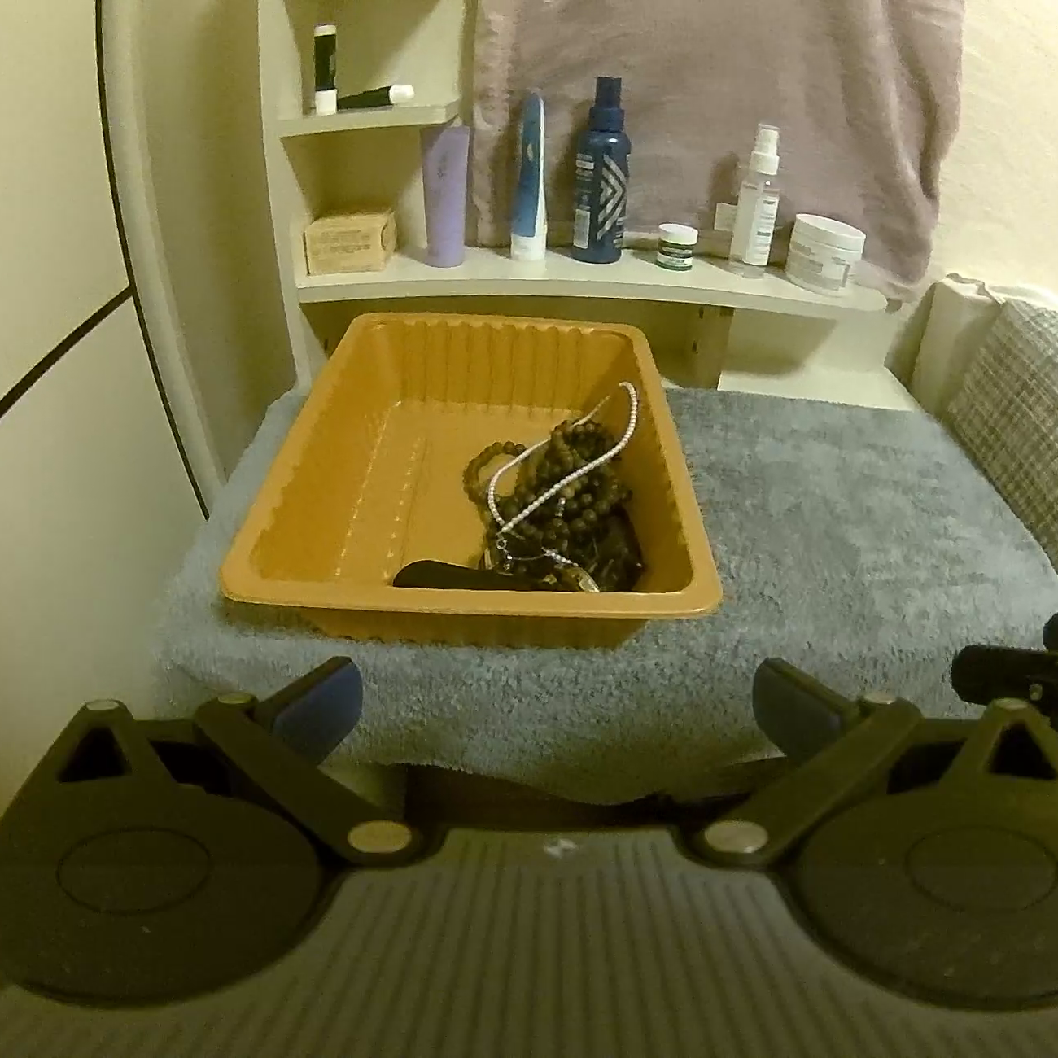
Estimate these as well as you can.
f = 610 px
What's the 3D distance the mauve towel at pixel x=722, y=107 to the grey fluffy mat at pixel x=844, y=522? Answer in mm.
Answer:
345 millimetres.
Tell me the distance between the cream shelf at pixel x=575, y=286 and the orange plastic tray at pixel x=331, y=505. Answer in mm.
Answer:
239 millimetres.
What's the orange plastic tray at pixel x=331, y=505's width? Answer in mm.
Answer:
216 millimetres.
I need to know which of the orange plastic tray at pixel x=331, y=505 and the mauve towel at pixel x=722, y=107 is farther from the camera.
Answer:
The mauve towel.
